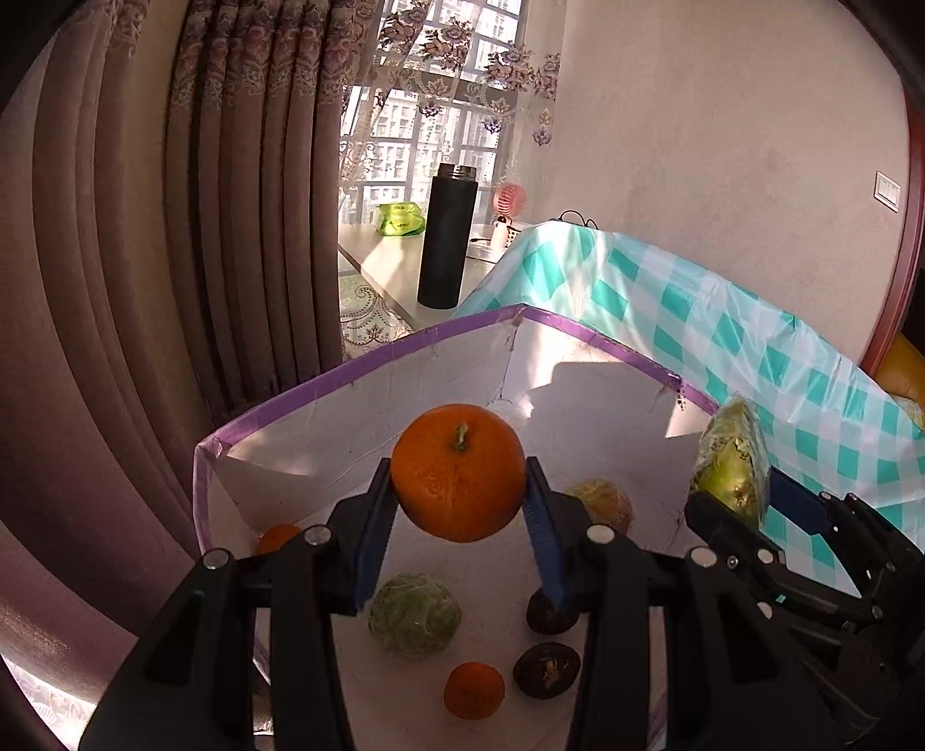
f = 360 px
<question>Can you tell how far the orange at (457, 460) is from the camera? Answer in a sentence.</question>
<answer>The scene depth at the orange at (457, 460) is 9.8 cm.</answer>
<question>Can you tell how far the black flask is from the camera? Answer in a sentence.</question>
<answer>The scene depth at the black flask is 44.3 cm.</answer>
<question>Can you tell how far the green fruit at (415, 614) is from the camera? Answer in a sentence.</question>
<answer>The scene depth at the green fruit at (415, 614) is 17.6 cm.</answer>
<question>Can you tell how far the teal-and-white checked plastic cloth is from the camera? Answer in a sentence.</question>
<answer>The scene depth at the teal-and-white checked plastic cloth is 53.3 cm.</answer>
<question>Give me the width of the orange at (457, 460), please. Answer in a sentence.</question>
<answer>The breadth of the orange at (457, 460) is about 4.0 cm.</answer>
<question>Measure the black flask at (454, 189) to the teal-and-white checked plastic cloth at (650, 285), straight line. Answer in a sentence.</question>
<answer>The actual distance between the black flask at (454, 189) and the teal-and-white checked plastic cloth at (650, 285) is close to 35.9 cm.</answer>
